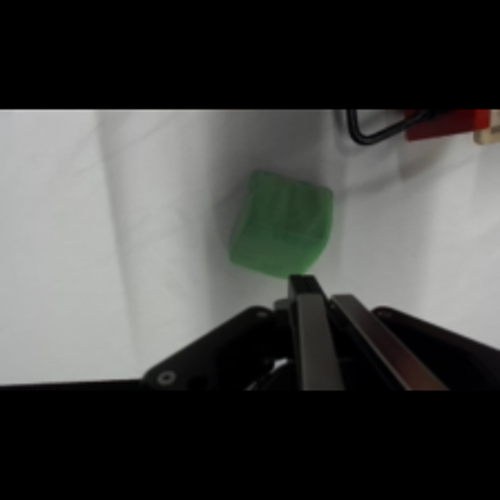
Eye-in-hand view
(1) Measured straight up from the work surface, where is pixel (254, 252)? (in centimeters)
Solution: Measured up from the work surface, pixel (254, 252) is at 3.0 cm.
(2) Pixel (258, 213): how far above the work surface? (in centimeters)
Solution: Relative to the work surface, the height of pixel (258, 213) is 3.2 cm.
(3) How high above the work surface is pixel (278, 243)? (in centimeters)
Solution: Measured up from the work surface, pixel (278, 243) is at 3.7 cm.
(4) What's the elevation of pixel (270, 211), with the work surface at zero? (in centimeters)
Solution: Pixel (270, 211) is 3.0 cm above the work surface.
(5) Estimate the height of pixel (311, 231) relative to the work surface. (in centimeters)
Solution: Measured up from the work surface, pixel (311, 231) is at 3.6 cm.
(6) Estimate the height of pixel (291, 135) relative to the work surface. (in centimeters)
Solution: Measured up from the work surface, pixel (291, 135) is at 0.0 cm.
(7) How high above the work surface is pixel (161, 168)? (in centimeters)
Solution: Relative to the work surface, the height of pixel (161, 168) is 0.0 cm.
